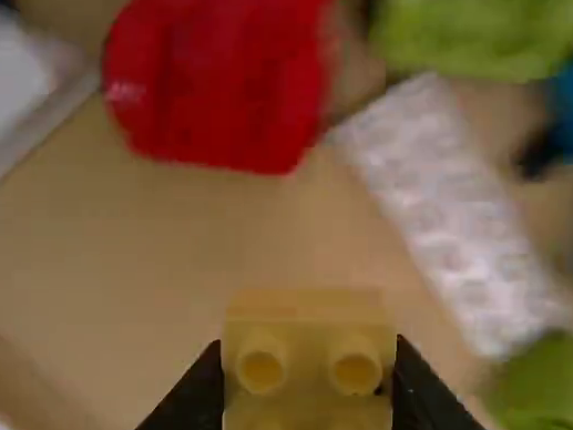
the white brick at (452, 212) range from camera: 5.8 in.
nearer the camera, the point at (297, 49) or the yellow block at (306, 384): The yellow block at (306, 384).
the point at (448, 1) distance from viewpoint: 4.6 in.
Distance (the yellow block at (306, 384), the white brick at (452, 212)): 3.6 in.
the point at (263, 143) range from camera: 4.9 in.
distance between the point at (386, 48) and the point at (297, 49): 1.0 in.
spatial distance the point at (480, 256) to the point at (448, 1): 3.3 in.
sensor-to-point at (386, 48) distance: 4.7 in.
